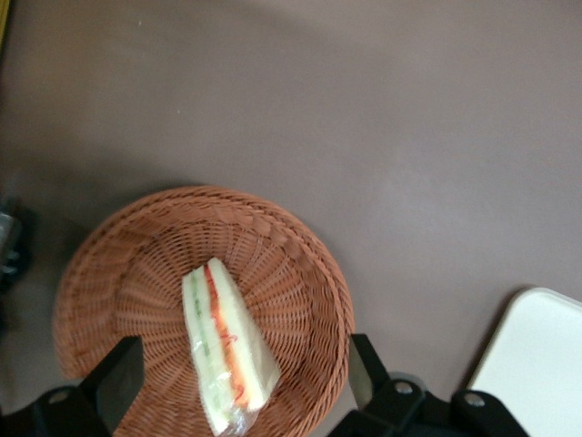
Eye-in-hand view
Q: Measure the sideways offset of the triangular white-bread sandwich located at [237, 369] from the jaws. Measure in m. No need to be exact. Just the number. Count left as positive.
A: 0.03
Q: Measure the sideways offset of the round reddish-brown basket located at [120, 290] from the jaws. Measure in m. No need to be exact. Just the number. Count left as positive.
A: 0.17
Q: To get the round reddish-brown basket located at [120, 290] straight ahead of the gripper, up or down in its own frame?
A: down
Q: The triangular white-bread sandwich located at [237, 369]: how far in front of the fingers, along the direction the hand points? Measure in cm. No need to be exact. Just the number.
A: 12
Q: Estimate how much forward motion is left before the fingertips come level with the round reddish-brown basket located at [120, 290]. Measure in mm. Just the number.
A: 208
